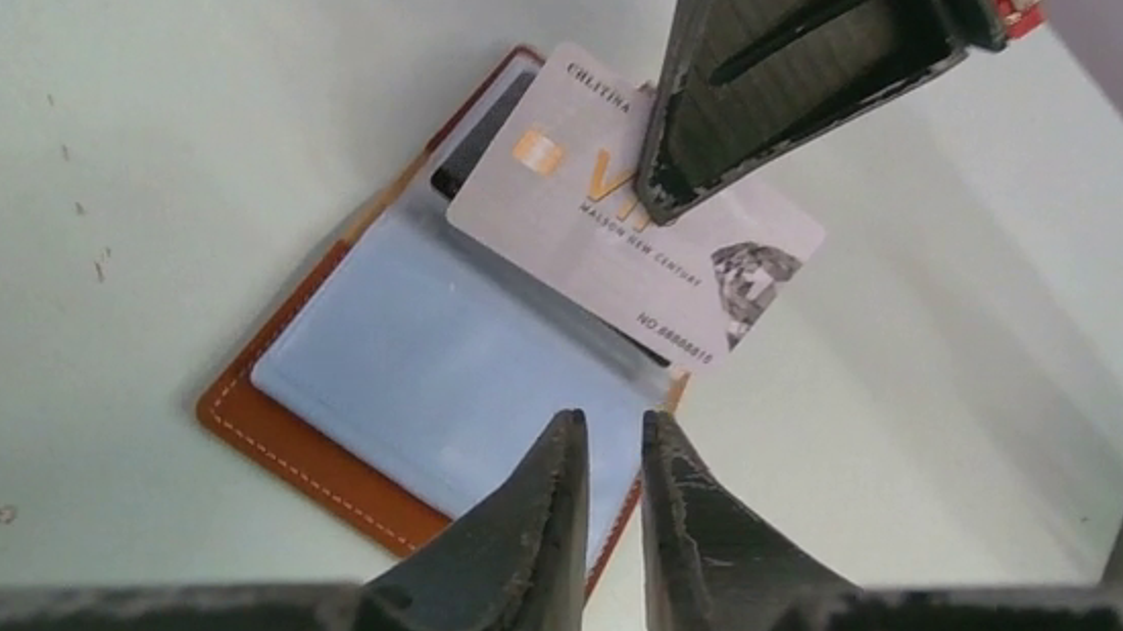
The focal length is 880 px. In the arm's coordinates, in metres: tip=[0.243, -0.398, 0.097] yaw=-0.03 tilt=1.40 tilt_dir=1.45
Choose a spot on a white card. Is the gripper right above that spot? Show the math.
White card: at (680, 282)
Going straight down, the gripper lands at: (446, 542)
Offset right in the picture ~ 0.044 m
Offset up in the picture ~ 0.066 m
Picture right, in the arm's axes = (cos(yaw), sin(yaw)) = (cos(-0.03), sin(-0.03)) = (1.000, -0.030)
Picture up, in the arm's axes = (-sin(yaw), cos(yaw)) = (0.030, 1.000)
Move = offset right * picture right + offset up * picture up = 0.044 * (1.000, -0.030) + 0.066 * (0.030, 1.000) = (0.046, 0.065) m
New position = tip + move = (0.243, -0.398) + (0.046, 0.065) = (0.289, -0.333) m
Distance to move = sqrt(0.046**2 + 0.065**2) = 0.080 m
Lined up (within 0.02 m)? 0.080 >= 0.02, so no
